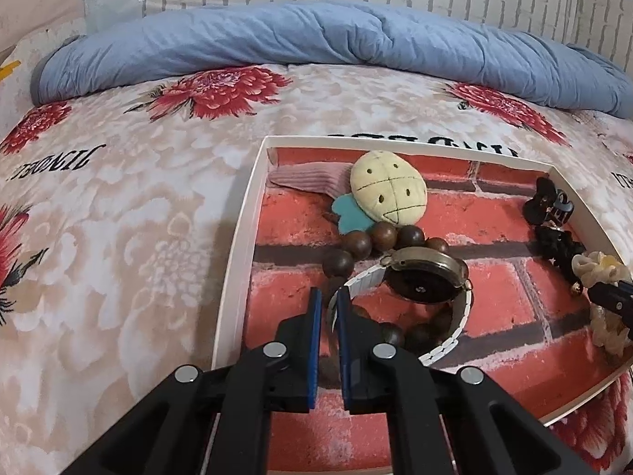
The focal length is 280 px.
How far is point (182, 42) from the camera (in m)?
0.456
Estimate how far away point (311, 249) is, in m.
0.189
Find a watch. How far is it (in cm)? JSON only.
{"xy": [421, 274], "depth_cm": 13.3}
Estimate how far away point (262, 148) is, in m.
0.220
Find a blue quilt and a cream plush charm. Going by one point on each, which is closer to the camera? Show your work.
Blue quilt: pixel (535, 69), depth: about 51.4 cm
Cream plush charm: pixel (391, 191), depth: about 18.6 cm
Compare the depths: 18.6 < 51.4
Closer: cream plush charm
